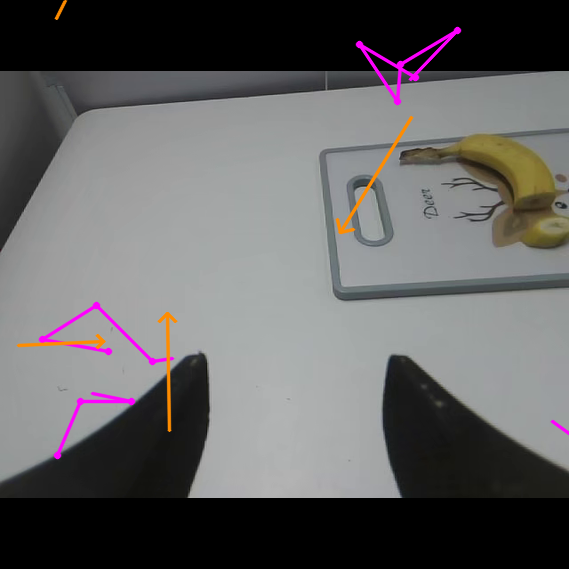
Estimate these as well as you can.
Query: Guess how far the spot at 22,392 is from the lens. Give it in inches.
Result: 15.1 in.
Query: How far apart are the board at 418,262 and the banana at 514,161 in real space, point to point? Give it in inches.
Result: 6.2 in.
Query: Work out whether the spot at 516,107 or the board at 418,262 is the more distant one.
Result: The spot at 516,107.
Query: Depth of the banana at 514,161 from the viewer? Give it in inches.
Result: 18.1 in.
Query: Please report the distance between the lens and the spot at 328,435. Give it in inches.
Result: 13.1 in.
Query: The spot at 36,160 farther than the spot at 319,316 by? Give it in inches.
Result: 10.0 in.
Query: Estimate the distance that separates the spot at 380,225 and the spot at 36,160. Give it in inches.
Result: 20.6 in.
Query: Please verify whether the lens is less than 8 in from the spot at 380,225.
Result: Nope.
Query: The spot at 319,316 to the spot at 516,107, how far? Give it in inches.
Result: 16.0 in.
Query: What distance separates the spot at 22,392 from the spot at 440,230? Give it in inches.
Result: 16.4 in.
